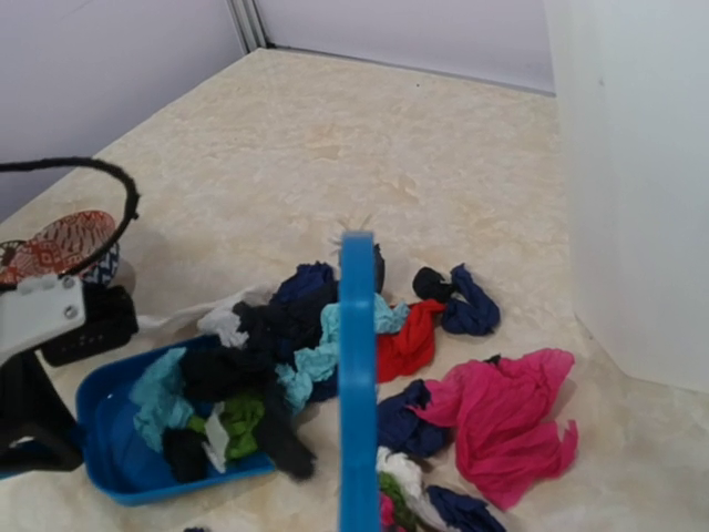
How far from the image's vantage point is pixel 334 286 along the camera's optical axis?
420mm

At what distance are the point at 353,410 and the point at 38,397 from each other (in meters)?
0.26

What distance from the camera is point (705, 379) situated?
30.4 cm

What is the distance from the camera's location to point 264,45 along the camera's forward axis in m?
0.92

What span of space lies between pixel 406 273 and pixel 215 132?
371 mm

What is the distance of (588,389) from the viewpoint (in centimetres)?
33.8

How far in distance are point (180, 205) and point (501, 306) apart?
359 mm

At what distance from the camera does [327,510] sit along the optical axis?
319 millimetres

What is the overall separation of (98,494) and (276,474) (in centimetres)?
13.1

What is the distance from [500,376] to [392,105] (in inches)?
16.22

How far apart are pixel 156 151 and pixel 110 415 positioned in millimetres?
412

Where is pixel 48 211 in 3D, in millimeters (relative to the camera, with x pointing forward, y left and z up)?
(654, 376, 69)

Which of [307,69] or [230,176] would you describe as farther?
[307,69]

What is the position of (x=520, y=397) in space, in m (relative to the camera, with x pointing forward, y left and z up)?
(0.313, -0.098, -0.075)

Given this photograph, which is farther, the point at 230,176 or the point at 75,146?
the point at 75,146

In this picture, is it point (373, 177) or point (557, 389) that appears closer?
point (557, 389)

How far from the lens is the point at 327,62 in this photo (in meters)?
0.78

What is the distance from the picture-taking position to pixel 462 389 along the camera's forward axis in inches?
12.85

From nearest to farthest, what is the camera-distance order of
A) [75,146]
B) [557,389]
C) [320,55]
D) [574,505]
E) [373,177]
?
[574,505] < [557,389] < [373,177] < [75,146] < [320,55]

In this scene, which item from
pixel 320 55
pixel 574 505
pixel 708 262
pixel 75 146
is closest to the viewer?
pixel 708 262

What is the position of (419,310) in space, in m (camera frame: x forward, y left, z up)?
(0.390, -0.049, -0.031)

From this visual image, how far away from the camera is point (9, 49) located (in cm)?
64.0

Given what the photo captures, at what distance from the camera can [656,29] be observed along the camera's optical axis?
17.8 cm
